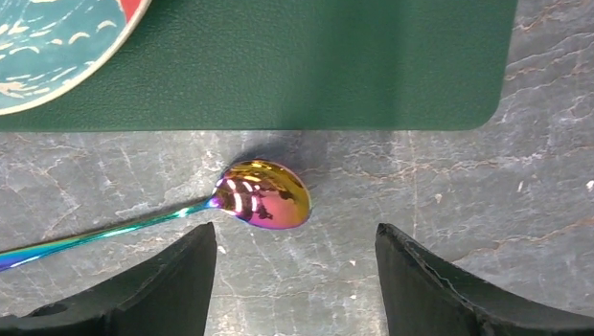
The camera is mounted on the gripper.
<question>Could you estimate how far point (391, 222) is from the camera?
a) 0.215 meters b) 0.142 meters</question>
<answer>a</answer>
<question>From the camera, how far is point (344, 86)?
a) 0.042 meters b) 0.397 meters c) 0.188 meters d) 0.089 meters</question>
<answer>c</answer>
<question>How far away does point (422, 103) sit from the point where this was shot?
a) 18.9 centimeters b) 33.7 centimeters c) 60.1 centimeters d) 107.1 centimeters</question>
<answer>a</answer>
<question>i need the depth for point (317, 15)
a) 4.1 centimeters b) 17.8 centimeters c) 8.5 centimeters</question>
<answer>b</answer>
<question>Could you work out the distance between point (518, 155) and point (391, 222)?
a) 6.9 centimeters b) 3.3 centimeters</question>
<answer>a</answer>
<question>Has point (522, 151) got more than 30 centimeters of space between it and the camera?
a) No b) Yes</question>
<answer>a</answer>
